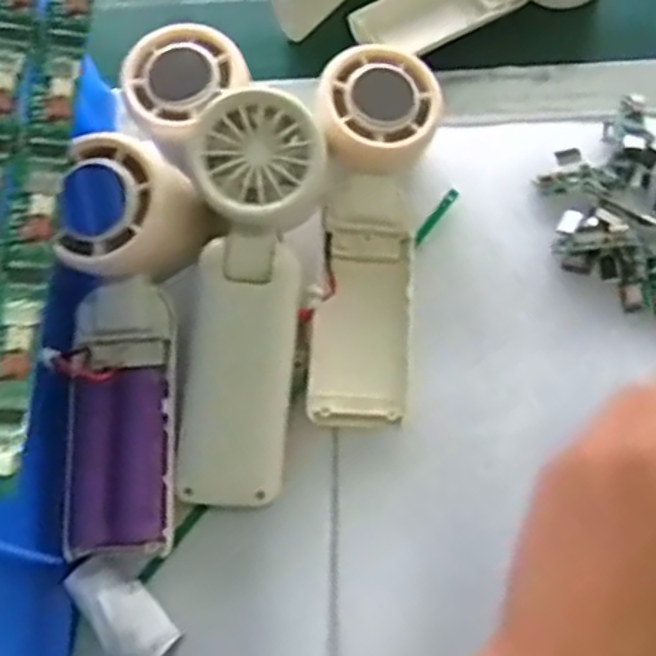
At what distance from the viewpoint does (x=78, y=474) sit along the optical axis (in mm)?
354

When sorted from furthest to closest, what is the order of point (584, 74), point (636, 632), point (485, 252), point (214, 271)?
point (584, 74) → point (485, 252) → point (214, 271) → point (636, 632)

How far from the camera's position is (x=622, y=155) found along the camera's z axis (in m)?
0.401

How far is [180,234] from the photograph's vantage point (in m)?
0.351

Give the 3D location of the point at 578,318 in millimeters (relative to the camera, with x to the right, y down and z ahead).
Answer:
(114, -4, 377)

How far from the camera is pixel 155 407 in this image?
13.99 inches

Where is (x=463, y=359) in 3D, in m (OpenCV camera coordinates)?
(0.060, 0.013, 0.375)

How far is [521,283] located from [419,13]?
0.686 ft

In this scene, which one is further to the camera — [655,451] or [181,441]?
[181,441]

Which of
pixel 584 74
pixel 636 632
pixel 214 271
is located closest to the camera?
pixel 636 632

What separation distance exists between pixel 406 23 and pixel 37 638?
37.1 cm

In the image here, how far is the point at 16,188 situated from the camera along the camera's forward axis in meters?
0.250

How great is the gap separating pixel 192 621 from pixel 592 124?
29.3 cm

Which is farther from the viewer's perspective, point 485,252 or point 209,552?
point 485,252

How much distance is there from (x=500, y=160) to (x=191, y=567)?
233mm

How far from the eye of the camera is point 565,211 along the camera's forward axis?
39.1cm

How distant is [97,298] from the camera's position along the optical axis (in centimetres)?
36.4

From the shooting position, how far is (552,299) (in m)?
0.381

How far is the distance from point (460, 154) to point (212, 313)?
0.156m

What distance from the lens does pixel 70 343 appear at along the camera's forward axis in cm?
36.9

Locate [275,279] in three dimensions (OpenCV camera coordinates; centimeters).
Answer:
(-2.1, -2.1, 35.5)

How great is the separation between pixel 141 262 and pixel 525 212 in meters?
0.179
